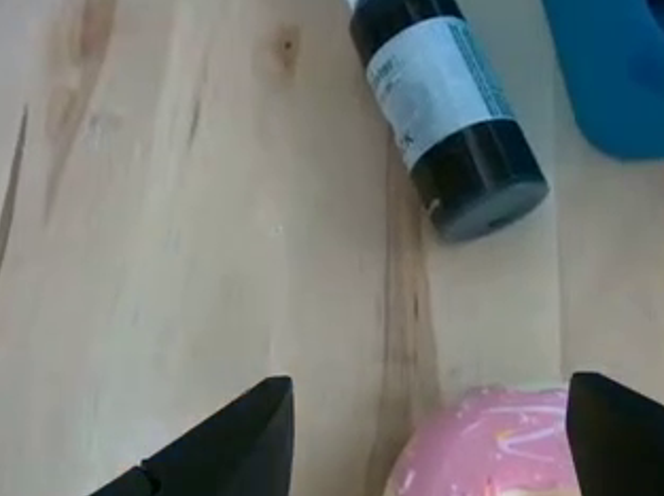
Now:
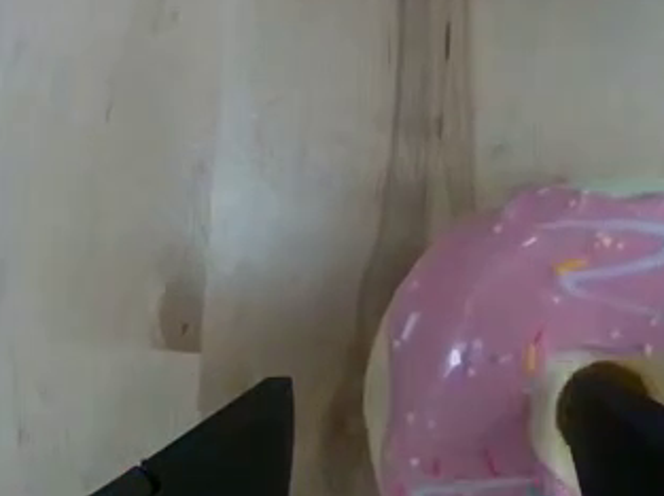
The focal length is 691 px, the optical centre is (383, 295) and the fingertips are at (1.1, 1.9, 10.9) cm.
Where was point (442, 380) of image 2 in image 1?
out of view
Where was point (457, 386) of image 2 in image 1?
out of view
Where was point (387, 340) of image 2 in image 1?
[393, 491]
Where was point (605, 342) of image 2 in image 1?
[532, 483]
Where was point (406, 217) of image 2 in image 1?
[395, 416]
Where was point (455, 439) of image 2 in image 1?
out of view
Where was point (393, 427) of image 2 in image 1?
out of view
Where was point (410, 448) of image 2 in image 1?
out of view
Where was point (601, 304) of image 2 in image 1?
[526, 458]
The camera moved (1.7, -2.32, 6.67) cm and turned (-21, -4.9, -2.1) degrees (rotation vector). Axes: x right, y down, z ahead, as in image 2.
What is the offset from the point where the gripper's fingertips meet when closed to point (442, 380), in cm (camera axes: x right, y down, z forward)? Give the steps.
Match in image 1: out of view, so can't triangulate
Depth ≈ 11.0 cm
Right of the camera = (x - centre x) × depth / focal length = (442 - 383) × 11.0 / 691 = 0.9 cm
Down from the camera = (y - centre y) × depth / focal length = (380 - 295) × 11.0 / 691 = 1.4 cm
Offset = (right, down, depth) - fingertips = (0.9, 1.4, 11.0) - (1.1, 1.9, 10.9) = (-0.2, -0.5, 0.1) cm
Between the fingers? yes
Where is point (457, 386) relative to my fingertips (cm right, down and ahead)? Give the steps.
Match in image 1: out of view, so can't triangulate
Depth ≈ 11.0 cm
Right of the camera = (x - centre x) × depth / focal length = (457 - 383) × 11.0 / 691 = 1.2 cm
Down from the camera = (y - centre y) × depth / focal length = (386 - 295) × 11.0 / 691 = 1.4 cm
Offset = (right, down, depth) - fingertips = (1.2, 1.4, 11.0) - (1.1, 1.9, 10.9) = (0.1, -0.5, 0.1) cm
Between the fingers? yes
